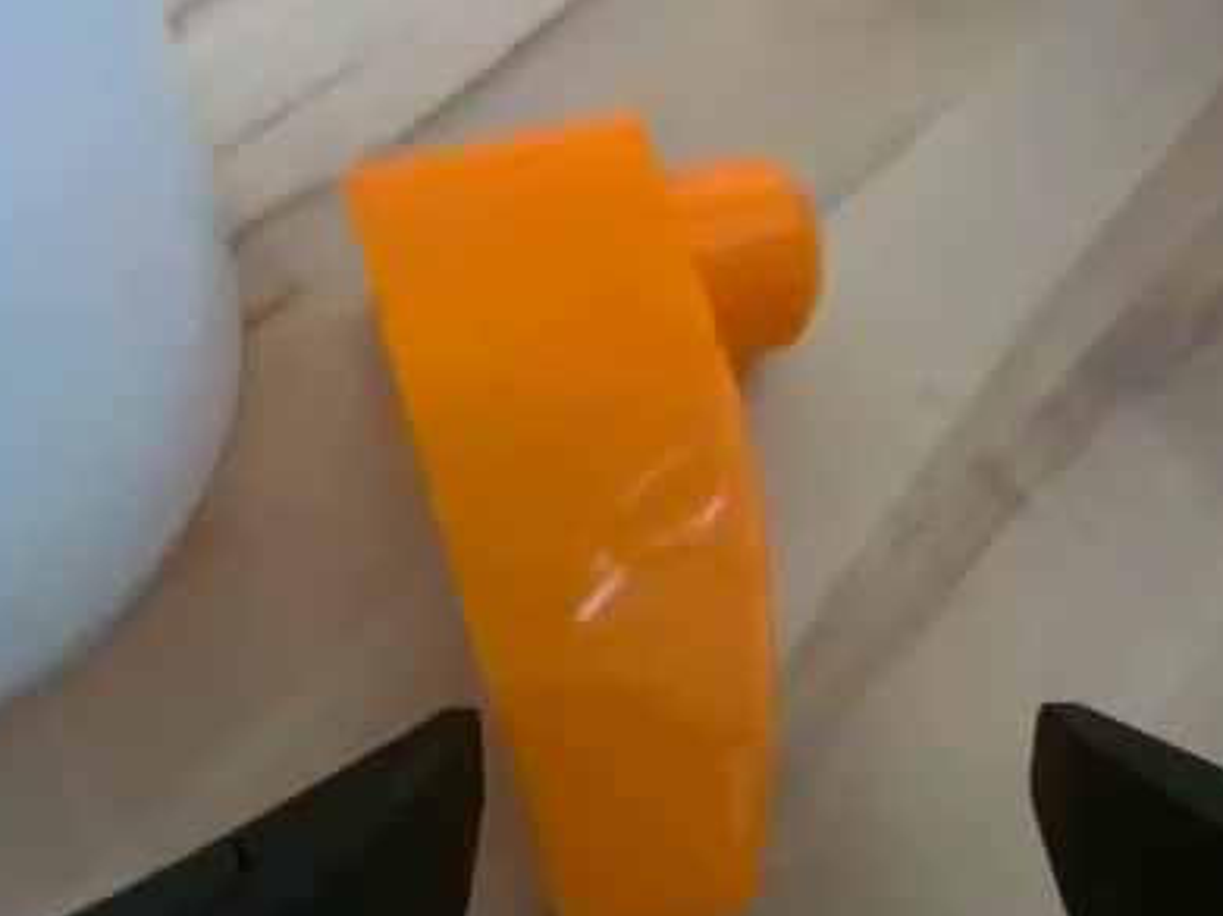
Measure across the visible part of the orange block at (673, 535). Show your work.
Physical size ≈ 8.5 cm
Endpoints: (552, 126), (764, 842)
Apparent size = √((764 - 552)² + (842 - 126)²) = 747 px
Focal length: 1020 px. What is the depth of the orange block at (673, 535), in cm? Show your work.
Depth = focal length × physical size / apparent size = 1020 × 8.5 / 747 = 11.6 cm
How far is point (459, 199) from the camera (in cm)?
11.5
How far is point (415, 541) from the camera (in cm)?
13.9
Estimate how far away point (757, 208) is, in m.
0.13
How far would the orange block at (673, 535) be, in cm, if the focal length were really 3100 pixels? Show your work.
Depth = focal length × physical size / apparent size = 3100 × 8.5 / 747 = 35.3 cm
